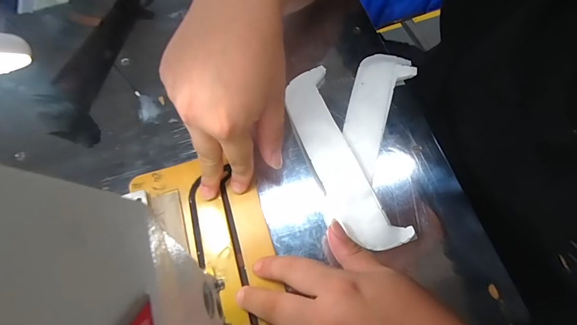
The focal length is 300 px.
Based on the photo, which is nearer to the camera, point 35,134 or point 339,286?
point 339,286

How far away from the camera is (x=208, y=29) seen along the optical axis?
204 mm

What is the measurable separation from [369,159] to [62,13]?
40.1 centimetres

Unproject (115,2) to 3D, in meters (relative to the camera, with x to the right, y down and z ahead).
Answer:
(-0.207, -0.190, 0.359)

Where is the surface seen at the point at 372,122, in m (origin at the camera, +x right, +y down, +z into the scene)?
(0.084, -0.040, 0.302)

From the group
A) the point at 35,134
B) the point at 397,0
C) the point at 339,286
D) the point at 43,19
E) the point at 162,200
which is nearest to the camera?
the point at 339,286

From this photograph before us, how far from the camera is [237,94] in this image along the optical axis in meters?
0.205

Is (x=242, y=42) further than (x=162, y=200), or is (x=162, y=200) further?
(x=162, y=200)

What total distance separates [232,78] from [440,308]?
0.200 meters

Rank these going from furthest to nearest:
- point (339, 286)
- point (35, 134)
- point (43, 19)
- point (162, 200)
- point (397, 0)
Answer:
point (397, 0) → point (43, 19) → point (35, 134) → point (162, 200) → point (339, 286)

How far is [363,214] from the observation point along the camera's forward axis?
0.861 ft

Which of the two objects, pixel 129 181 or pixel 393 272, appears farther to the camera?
pixel 129 181

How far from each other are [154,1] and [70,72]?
0.496 ft

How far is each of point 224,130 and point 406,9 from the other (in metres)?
0.632

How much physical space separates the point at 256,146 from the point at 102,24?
264 mm

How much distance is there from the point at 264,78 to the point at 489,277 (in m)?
0.329

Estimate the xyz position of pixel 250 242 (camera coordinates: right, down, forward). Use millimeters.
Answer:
(-34, 73, 272)

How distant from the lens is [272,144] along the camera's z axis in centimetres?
25.3

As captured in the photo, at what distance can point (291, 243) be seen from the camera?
0.272m

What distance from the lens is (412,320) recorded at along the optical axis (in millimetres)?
180

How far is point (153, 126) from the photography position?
322mm

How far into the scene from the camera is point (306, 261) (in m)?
0.219

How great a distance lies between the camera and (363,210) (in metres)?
0.263
